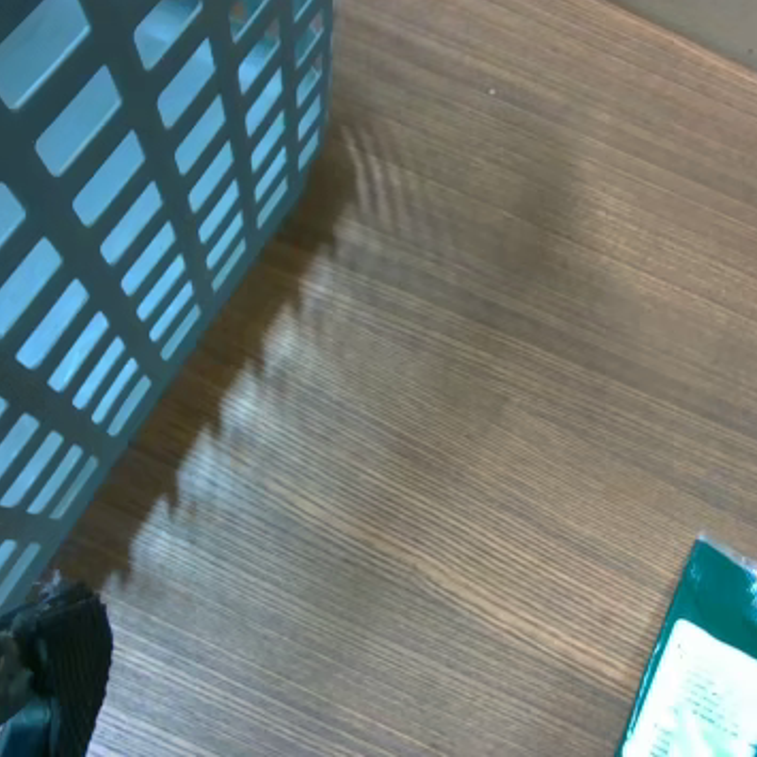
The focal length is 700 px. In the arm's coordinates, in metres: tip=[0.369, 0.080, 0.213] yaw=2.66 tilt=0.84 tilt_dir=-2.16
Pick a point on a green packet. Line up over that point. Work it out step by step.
Green packet: at (732, 696)
Spot straight below the gripper: (409, 638)
Error right in the image ~ 0.142 m
Error up in the image ~ -0.023 m
Image right, in the arm's axes = (cos(yaw), sin(yaw)) = (cos(2.66), sin(2.66)) = (-0.886, 0.463)
Image up, in the arm's axes = (-sin(yaw), cos(yaw)) = (-0.463, -0.886)
Move = error right * image right + error up * image up = 0.142 * (-0.886, 0.463) + (-0.023) * (-0.463, -0.886) = (-0.115, 0.086) m
Target = tip + move = (0.369, 0.080) + (-0.115, 0.086) = (0.254, 0.166) m
Length of the move = sqrt((-0.115)**2 + 0.086**2) = 0.144 m
Already lined up (within 0.02 m)? 0.144 >= 0.02, so no
